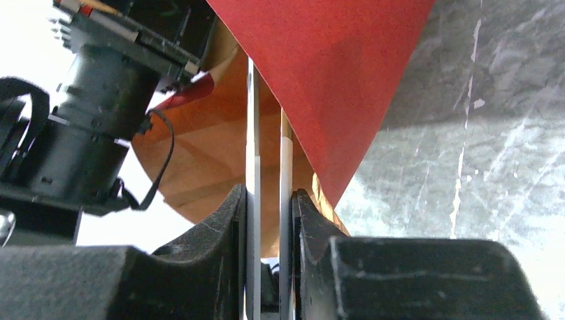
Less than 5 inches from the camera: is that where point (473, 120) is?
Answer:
No.
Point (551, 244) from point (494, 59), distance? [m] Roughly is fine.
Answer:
approx 0.13 metres
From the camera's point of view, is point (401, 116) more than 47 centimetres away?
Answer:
No.
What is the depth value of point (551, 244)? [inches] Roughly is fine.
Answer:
About 8 inches from the camera.
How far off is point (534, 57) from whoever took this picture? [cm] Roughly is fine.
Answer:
20 centimetres or so.
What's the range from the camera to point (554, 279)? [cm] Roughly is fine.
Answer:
I'd estimate 19 centimetres.
